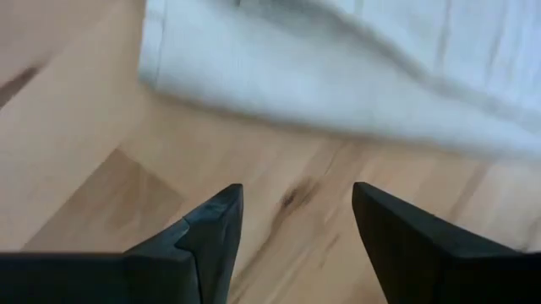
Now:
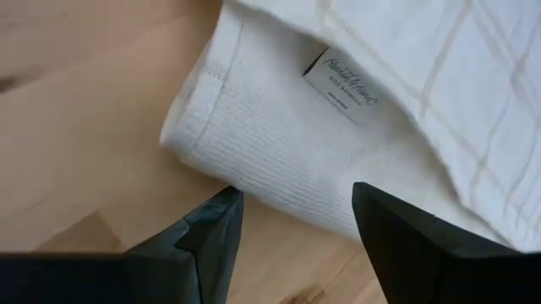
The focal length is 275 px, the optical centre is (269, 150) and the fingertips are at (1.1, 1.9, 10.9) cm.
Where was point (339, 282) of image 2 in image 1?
[331, 173]
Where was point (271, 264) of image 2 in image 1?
[265, 165]
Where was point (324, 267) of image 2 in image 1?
[313, 161]
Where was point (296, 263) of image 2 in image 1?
[287, 161]
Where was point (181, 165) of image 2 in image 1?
[158, 93]
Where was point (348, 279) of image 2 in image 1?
[340, 170]
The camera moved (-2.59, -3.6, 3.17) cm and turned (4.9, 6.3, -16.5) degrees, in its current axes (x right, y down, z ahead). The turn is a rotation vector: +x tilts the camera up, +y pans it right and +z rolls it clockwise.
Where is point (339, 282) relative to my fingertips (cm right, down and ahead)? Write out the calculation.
Same point in image 1: (331, 173)
Lens distortion: small
Without the rotation = (331, 173) rotated by (-4.9, -6.3, 16.5) degrees = (289, 208)
Shift in y = 208 − 282 = -74 px
Pixels from centre = 208 − 150 = 58 px
Depth = (focal length × move down − pixels from centre × move ahead) / shift = (275 × (-3.6) − 58 × 3.17) / (-74) = (-990 − 183.86) / (-74) = -1173.86 / (-74) = 15.9 cm
Right of the camera = (x − centre x) × depth / focal length = (339 − 269) × 15.9 / 275 = 4.0 cm
Down from the camera = (y − centre y) × depth / focal length = (282 − 150) × 15.9 / 275 = 7.6 cm
Offset = (right, down, depth) − fingertips = (4.0, 7.6, 15.9) − (1.1, 1.9, 10.9) = (2.9, 5.7, 5.0) cm
Is that point where the fingertips would close? no
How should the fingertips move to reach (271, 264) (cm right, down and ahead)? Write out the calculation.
Same point in image 1: (265, 165)
Lens distortion: small
Without the rotation = (265, 165) rotated by (-4.9, -6.3, 16.5) degrees = (227, 183)
Shift in y = 183 − 264 = -81 px
Pixels from centre = 183 − 150 = 33 px
Depth = (focal length × move down − pixels from centre × move ahead) / shift = (275 × (-3.6) − 33 × 3.17) / (-81) = (-990 − 104.61) / (-81) = -1094.61 / (-81) = 13.5 cm
Right of the camera = (x − centre x) × depth / focal length = (271 − 269) × 13.5 / 275 = 0.1 cm
Down from the camera = (y − centre y) × depth / focal length = (264 − 150) × 13.5 / 275 = 5.6 cm
Offset = (right, down, depth) − fingertips = (0.1, 5.6, 13.5) − (1.1, 1.9, 10.9) = (-1.0, 3.7, 2.6) cm
Is that point where the fingertips would close? no
